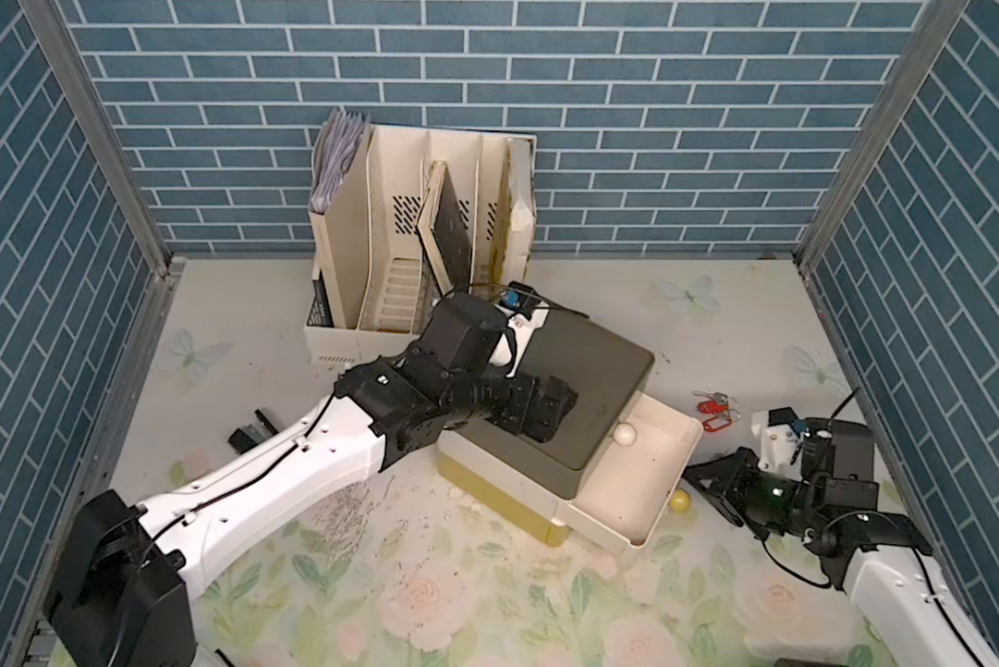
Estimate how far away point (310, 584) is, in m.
0.868
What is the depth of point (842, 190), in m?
1.133
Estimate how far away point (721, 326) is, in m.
1.148
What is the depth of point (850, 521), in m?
0.604
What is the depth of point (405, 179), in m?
1.118
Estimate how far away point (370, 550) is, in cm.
89.6
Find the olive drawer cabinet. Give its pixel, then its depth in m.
(533, 484), 0.798 m
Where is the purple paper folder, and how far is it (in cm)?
(329, 172), 90.8 cm
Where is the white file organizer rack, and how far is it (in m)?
(418, 219), 0.992 m
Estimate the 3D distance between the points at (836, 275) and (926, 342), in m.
0.262
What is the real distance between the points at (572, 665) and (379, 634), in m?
0.235
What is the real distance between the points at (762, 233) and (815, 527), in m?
0.741
